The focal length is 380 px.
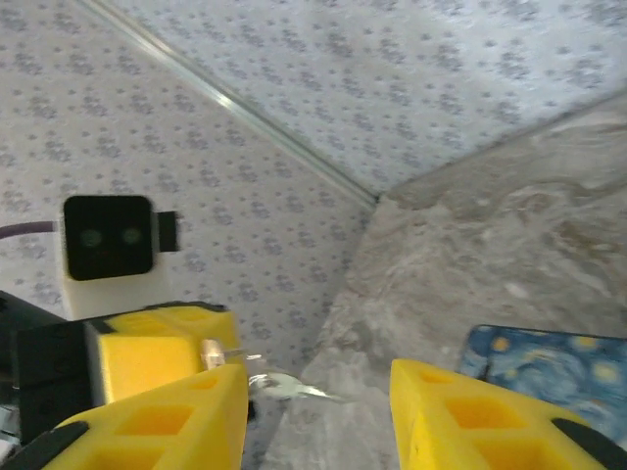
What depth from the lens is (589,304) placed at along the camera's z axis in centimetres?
36.1

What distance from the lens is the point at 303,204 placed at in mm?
917

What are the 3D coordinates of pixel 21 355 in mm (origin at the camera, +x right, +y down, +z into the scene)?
(-122, 50, 158)

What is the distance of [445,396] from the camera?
0.072m

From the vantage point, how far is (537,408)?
0.067 m

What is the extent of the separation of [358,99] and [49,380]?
2.166ft

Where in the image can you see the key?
[279, 384]

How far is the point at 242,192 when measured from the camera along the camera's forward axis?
0.858 meters

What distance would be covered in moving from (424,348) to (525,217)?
21.6cm

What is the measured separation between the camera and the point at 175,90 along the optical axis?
0.827m

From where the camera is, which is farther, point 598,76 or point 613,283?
point 598,76

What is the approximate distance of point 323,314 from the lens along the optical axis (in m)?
0.898

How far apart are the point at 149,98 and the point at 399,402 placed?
0.870 metres

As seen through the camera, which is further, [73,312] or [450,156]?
[450,156]

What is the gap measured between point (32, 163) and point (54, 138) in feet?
0.198

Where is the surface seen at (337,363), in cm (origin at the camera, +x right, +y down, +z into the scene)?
(4.0, 22.8, 68.0)

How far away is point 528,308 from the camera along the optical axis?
41.4 centimetres

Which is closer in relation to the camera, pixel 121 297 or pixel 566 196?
pixel 121 297
